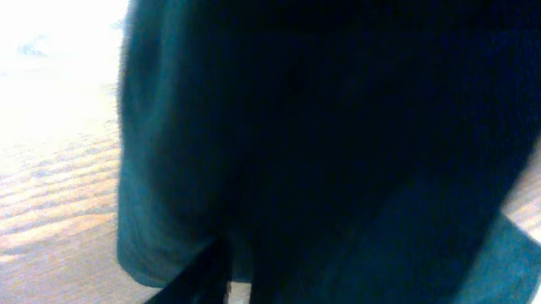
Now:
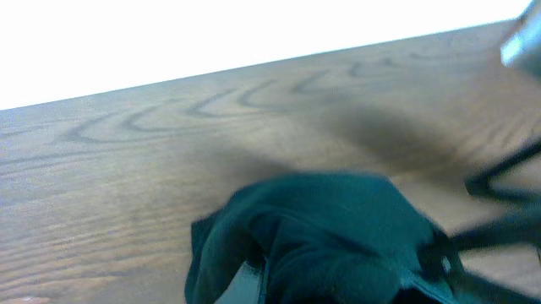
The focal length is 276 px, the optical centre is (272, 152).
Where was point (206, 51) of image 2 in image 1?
out of view
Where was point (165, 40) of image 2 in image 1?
out of view
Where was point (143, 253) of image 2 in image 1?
[54, 220]
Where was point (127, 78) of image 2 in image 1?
out of view
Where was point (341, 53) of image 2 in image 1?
out of view
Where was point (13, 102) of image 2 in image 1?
out of view
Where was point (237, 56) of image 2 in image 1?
out of view
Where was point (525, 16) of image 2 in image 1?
out of view
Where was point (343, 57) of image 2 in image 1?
out of view
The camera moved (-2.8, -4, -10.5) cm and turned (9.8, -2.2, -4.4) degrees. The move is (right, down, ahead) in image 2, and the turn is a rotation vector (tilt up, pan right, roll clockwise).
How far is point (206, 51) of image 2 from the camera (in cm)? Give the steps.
Same point in image 1: out of view, so can't triangulate
Depth ≈ 52.6 cm
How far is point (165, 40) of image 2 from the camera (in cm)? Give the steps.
Same point in image 1: out of view, so can't triangulate
Depth ≈ 48.3 cm
